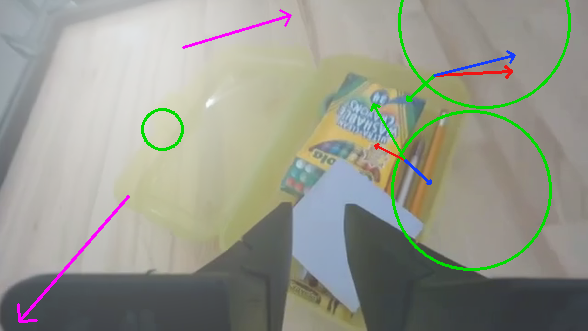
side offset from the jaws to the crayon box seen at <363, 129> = 4.5 cm right
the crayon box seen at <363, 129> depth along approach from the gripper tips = 14.9 cm
